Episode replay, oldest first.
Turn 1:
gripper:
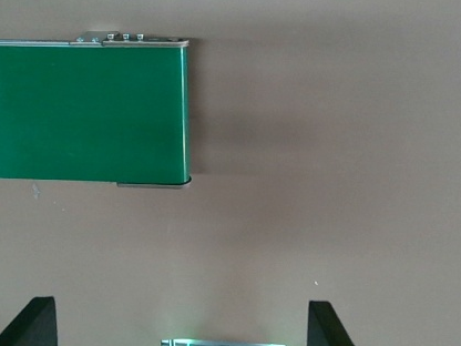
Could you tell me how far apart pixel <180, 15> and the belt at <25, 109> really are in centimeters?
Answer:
19.3 cm
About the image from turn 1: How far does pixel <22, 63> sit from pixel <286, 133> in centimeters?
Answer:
29.9 cm
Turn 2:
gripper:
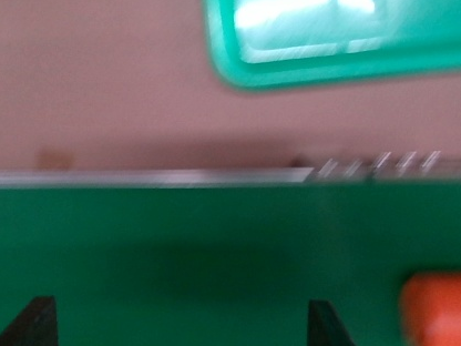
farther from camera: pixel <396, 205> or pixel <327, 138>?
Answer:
pixel <327, 138>
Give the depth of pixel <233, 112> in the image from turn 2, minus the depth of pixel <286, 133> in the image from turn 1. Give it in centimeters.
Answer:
-20.2 cm
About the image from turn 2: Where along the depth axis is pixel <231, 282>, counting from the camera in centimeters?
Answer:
26.7 cm
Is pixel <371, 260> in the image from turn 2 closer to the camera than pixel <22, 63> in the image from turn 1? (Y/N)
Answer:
Y
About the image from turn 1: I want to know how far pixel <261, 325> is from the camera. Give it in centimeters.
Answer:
66.9 cm
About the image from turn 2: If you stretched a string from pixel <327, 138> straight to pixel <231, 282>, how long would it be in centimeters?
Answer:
12.6 cm
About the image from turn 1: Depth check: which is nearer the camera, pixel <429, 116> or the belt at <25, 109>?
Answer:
the belt at <25, 109>
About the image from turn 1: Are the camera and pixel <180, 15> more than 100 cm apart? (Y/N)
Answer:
N
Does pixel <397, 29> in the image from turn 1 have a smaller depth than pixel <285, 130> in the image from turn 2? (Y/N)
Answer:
N
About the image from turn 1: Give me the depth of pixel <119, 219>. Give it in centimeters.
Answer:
58.4 cm
